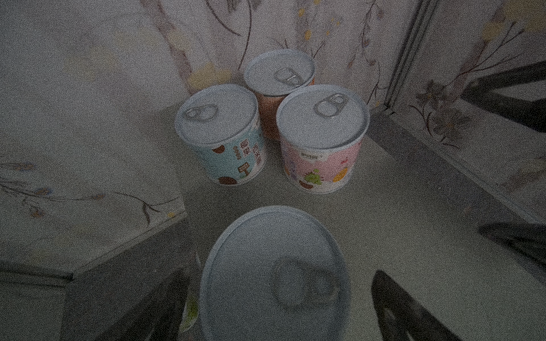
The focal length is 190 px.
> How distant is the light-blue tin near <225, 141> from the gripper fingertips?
101 millimeters
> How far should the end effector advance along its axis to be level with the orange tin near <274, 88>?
135 millimeters
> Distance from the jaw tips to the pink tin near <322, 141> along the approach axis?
74 millimeters
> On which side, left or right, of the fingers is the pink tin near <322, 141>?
Right
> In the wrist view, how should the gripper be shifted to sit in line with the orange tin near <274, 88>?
2 millimeters left, 70 millimeters up
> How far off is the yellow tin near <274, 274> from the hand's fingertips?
6 millimeters
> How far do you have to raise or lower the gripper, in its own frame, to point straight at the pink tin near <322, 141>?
40 millimeters up
